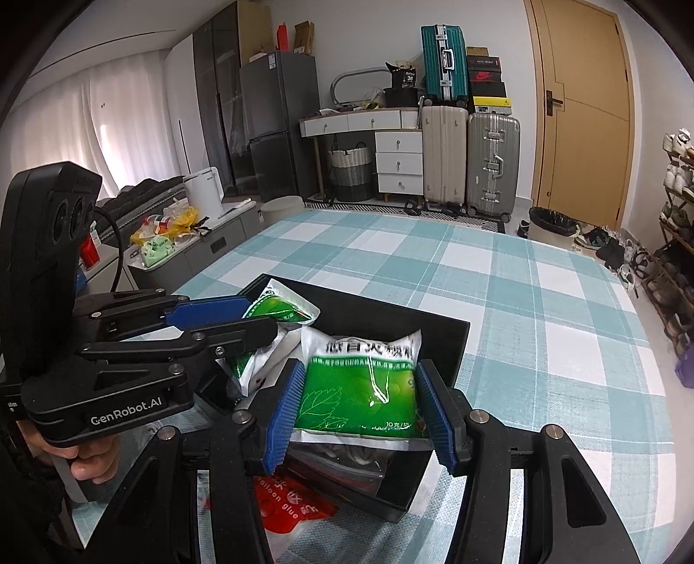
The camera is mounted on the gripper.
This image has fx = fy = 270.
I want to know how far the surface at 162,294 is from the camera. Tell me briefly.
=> It's 14.8cm away.
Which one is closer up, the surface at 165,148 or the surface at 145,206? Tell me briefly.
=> The closer one is the surface at 145,206.
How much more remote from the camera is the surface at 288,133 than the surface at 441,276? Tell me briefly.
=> About 148.5cm further away.
